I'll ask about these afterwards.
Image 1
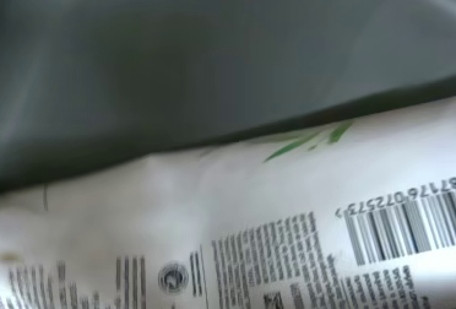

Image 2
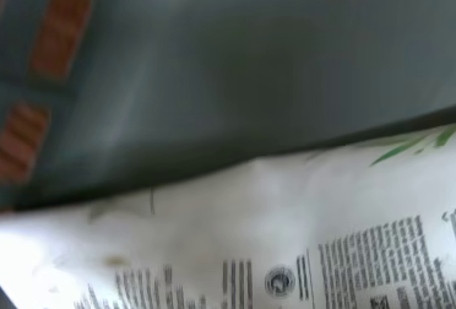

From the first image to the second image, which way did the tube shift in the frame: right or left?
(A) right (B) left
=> A
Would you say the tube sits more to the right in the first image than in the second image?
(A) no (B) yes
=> A
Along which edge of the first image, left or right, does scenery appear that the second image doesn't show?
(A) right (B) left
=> A
